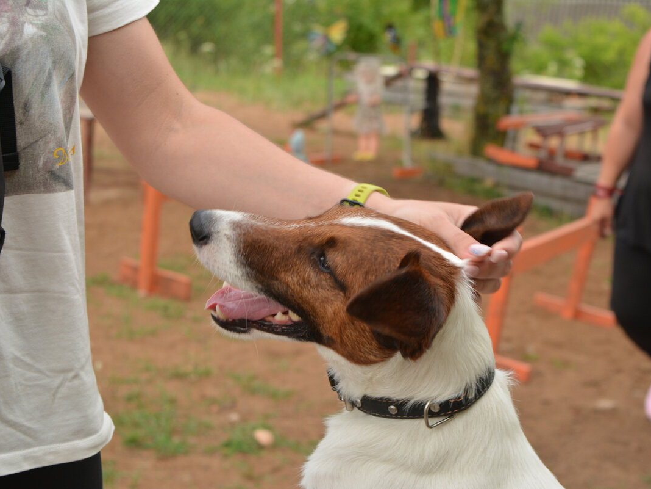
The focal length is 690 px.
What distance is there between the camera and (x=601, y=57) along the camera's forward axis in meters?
15.9

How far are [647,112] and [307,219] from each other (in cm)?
255

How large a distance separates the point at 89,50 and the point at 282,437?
2.81 metres

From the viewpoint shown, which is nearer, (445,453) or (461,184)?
(445,453)

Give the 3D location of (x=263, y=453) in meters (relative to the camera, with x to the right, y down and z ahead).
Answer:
(-0.34, 1.15, 3.81)

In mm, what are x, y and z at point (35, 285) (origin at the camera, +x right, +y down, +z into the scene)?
(-607, 86, 1462)

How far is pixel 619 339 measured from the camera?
5.72m

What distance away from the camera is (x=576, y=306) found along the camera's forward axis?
5.94 m

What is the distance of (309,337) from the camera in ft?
6.03

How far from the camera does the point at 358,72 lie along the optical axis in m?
10.3

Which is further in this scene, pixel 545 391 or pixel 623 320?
pixel 545 391

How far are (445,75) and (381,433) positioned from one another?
12.5 metres

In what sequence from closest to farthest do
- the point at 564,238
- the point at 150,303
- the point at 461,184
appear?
the point at 564,238 < the point at 150,303 < the point at 461,184

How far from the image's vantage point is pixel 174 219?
791cm

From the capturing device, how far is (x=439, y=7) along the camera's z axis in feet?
30.0

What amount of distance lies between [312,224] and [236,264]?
0.24 metres

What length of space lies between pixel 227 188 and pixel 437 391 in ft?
2.52

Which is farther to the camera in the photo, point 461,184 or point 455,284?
point 461,184

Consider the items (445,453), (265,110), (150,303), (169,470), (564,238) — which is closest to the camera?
(445,453)

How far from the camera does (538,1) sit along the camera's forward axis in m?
20.0

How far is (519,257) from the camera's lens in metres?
4.00

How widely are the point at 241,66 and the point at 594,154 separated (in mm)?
8878

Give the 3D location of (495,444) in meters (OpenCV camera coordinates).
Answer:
(0.42, 0.50, 1.71)
